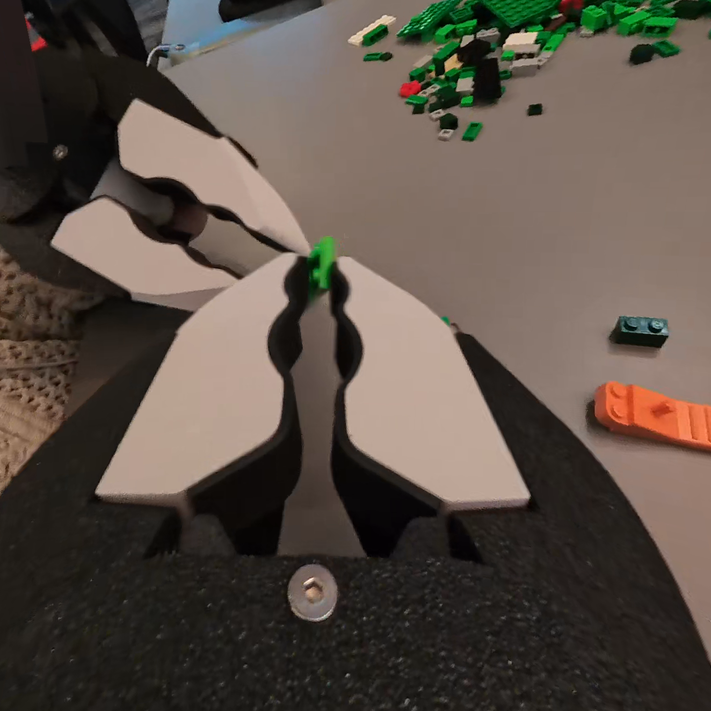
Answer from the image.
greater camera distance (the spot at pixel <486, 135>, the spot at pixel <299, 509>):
spot at pixel <486, 135>
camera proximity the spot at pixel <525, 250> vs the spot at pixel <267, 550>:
spot at pixel <267, 550>
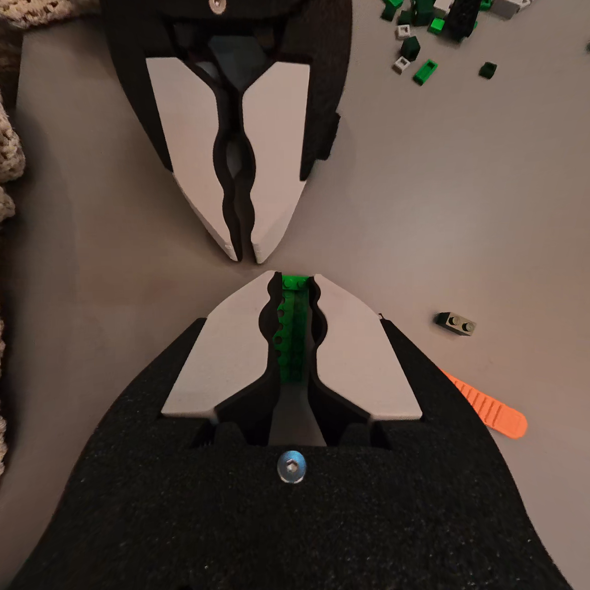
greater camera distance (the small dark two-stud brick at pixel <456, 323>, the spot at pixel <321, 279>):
small dark two-stud brick at pixel <456, 323>
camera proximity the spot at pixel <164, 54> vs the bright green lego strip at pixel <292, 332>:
spot at pixel <164, 54>
